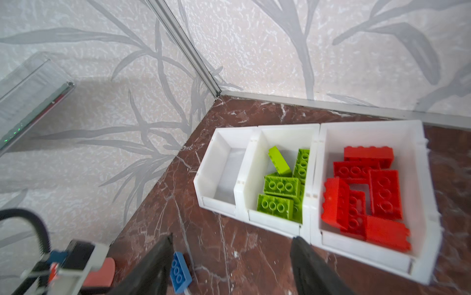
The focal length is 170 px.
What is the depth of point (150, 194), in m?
0.558
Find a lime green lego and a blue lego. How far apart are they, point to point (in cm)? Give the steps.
Lime green lego: pixel (277, 206), depth ≈ 29.8 cm
Blue lego: pixel (180, 277), depth ≈ 34.5 cm
Offset across the image ≈ 24.2 cm
Depth offset = 34.5 - 29.8 = 4.7 cm
Distance = √(offset across the image² + depth offset²) = √(24.2² + 4.7²) = 24.7 cm
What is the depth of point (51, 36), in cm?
38.6
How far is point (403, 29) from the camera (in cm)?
24.8
